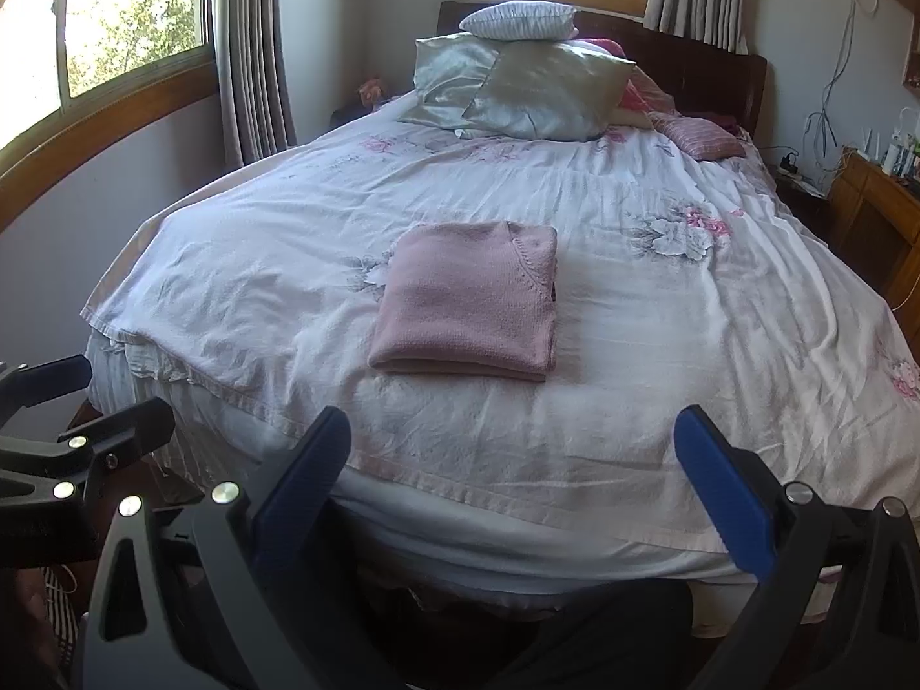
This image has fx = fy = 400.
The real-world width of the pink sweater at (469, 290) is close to 8.2 inches.
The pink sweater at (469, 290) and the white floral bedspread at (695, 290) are 14.2 inches apart.
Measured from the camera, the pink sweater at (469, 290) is 19.0 inches away.
